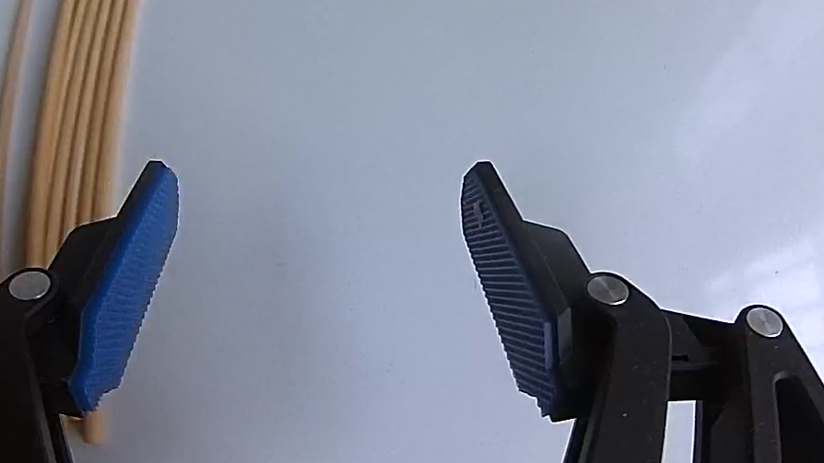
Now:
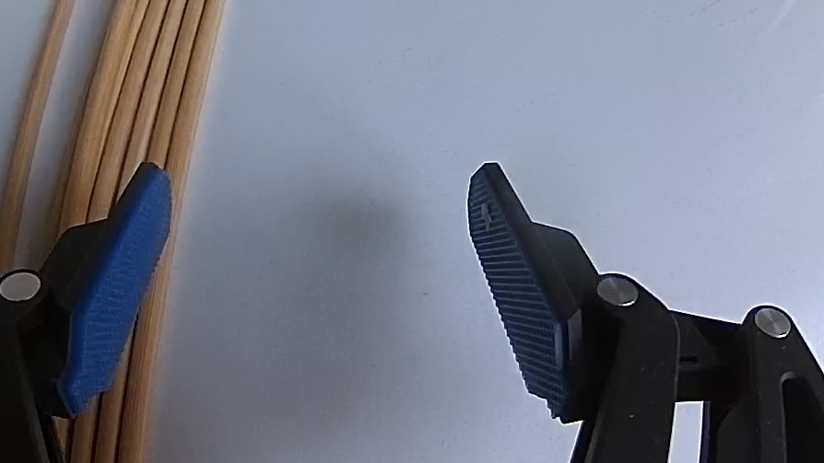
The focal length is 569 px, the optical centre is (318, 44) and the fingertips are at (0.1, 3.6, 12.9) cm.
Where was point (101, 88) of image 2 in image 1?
[45, 132]
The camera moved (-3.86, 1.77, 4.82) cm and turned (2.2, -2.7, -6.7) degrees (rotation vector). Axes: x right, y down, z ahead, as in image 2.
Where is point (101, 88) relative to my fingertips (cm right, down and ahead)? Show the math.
In image 1: (45, 132)
Lens distortion: too large to triangulate
Depth ≈ 17.2 cm
Right of the camera ≈ -6.9 cm
Down from the camera ≈ 1.4 cm
Offset = (right, down, depth) - fingertips = (-6.9, 1.4, 17.2) - (0.1, 3.6, 12.9) = (-7.0, -2.2, 4.3) cm
Would closing now pinch that exact spot? no
